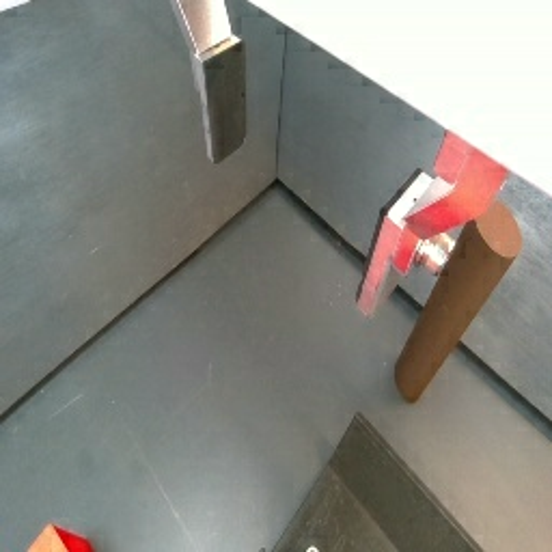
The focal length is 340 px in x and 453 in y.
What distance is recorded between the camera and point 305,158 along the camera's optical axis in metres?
0.391

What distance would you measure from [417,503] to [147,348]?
24.0 cm

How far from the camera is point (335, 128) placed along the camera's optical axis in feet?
1.226

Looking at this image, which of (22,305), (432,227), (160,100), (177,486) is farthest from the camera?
(160,100)

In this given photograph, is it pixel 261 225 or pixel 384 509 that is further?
pixel 261 225

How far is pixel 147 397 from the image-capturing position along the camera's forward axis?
0.292 m

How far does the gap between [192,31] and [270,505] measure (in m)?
0.239

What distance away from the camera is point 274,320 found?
329mm

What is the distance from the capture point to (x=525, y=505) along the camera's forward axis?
0.255 meters

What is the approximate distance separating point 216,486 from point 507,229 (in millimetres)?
234

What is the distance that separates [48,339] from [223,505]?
0.186 meters

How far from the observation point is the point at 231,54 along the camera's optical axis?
0.117 metres

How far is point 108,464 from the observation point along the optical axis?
26.6cm

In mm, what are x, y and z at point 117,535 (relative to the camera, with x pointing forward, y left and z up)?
(244, 111, -141)

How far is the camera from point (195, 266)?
0.358 meters

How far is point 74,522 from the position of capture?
248 millimetres

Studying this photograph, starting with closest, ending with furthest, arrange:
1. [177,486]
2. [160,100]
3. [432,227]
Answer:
[432,227] → [177,486] → [160,100]

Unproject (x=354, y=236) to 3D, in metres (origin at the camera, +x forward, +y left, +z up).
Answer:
(0.359, -0.090, 0.034)

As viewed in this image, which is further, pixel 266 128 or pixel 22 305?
pixel 266 128

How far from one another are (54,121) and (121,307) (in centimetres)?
13.5

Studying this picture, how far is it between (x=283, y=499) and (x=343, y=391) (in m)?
0.085

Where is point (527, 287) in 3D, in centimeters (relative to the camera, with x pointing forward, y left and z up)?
(28.4, -21.9, -0.6)

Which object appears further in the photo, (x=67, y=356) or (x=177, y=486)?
(x=67, y=356)
